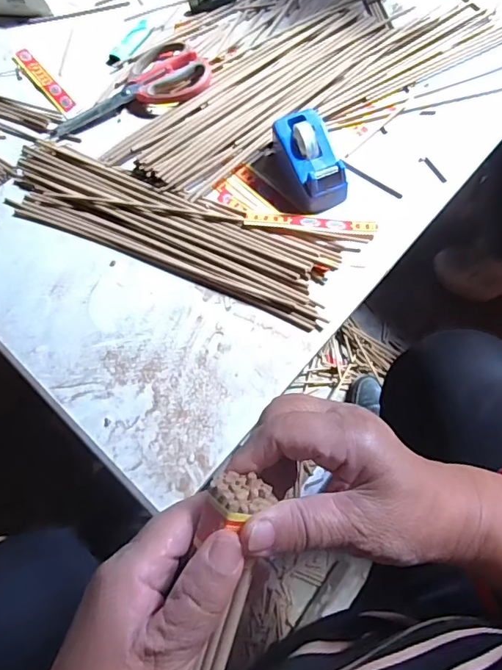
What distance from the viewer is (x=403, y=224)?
0.488m

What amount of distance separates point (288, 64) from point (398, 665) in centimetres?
58.2

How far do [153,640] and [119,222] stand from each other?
40.6 centimetres

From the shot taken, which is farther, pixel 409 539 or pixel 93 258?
pixel 93 258

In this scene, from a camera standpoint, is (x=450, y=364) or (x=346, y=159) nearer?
(x=450, y=364)

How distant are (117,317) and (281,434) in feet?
1.002

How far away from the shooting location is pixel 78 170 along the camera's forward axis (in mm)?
549

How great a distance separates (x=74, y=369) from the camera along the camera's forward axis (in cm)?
47.4

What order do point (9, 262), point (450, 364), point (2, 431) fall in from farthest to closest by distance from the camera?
point (2, 431) > point (9, 262) > point (450, 364)

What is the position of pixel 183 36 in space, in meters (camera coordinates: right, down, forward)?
(-0.091, -0.402, 0.619)

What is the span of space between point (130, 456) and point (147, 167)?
0.973 feet

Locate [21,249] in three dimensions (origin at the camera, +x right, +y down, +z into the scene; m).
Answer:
(-0.244, -0.093, 0.527)

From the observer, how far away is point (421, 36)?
1.861 ft

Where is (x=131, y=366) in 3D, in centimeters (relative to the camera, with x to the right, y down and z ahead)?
(-11.1, 2.7, 46.9)

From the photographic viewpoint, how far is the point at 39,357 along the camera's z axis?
48.1 cm

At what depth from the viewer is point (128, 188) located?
0.530 m

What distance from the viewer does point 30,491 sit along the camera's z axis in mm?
967

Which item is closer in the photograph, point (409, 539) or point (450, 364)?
point (409, 539)

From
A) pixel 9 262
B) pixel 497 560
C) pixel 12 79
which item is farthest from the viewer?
pixel 12 79

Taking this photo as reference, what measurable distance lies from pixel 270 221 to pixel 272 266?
0.052 m

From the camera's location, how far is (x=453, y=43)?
56.0 cm

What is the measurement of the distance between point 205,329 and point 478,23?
0.535 metres

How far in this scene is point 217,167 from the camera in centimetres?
53.2
